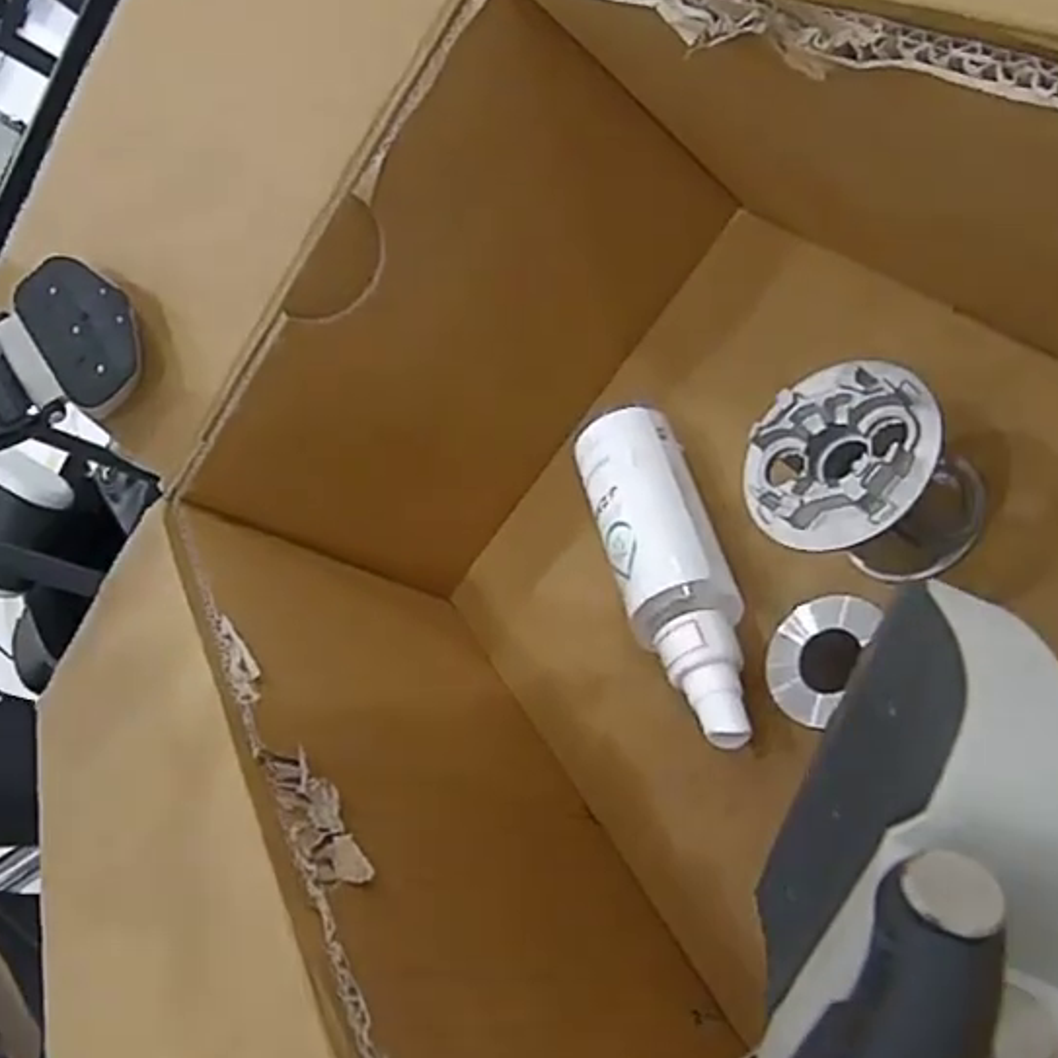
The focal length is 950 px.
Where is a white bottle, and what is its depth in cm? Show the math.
Pixel: (659, 540)
Endpoints: (607, 414), (741, 747)
Span in pixels = sqrt((741 - 607)**2 + (747 - 414)**2) = 359 px
Physical span ~ 13.1 cm
Distance = focal length * physical span / span in pixels = 950 * 13.1 / 359 = 34.7 cm
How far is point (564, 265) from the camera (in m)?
0.386
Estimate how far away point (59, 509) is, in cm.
120.3
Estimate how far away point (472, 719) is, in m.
0.365
